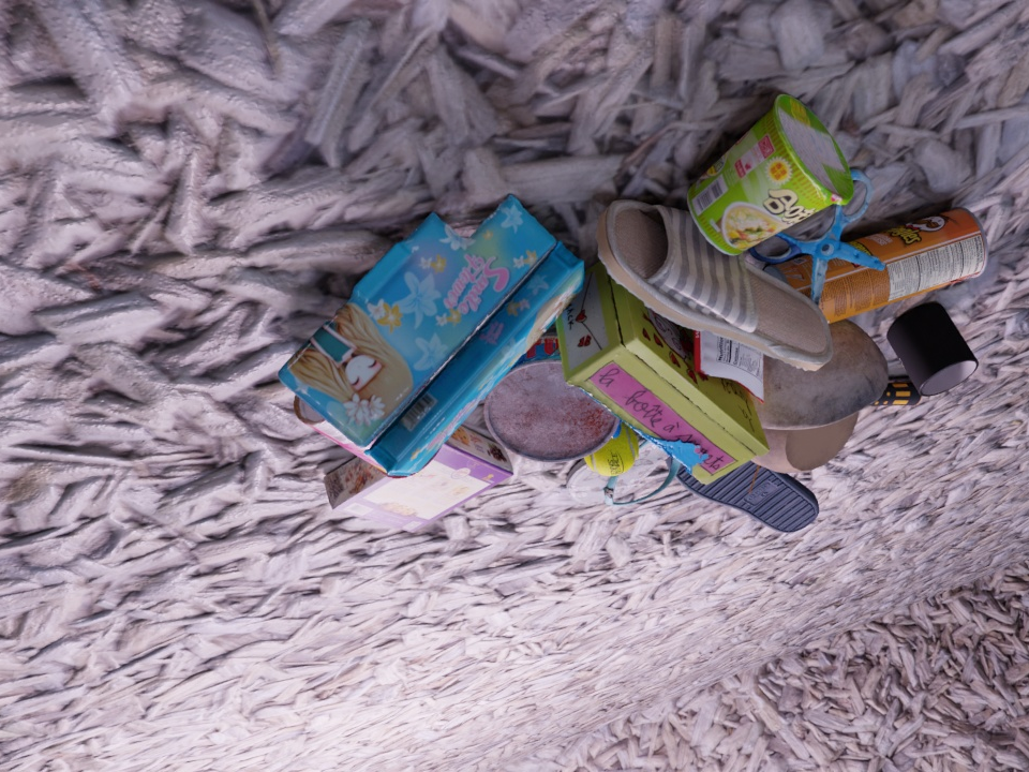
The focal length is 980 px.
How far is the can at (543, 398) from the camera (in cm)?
95.3
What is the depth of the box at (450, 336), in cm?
77.9
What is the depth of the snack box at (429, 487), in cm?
105.4
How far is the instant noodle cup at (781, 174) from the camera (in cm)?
79.5
